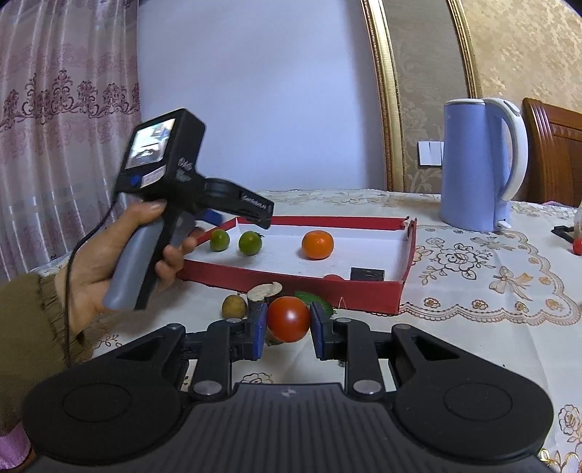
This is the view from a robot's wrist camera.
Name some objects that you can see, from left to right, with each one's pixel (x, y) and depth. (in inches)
green lime: [219, 240], 17.0 in
olive green fruit: [234, 306], 10.1 in
green lime: [250, 243], 15.5 in
green cucumber: [307, 298], 9.4 in
orange fruit: [316, 245], 14.1 in
red and white tray: [388, 245], 14.9 in
blue electric kettle: [479, 183], 14.4 in

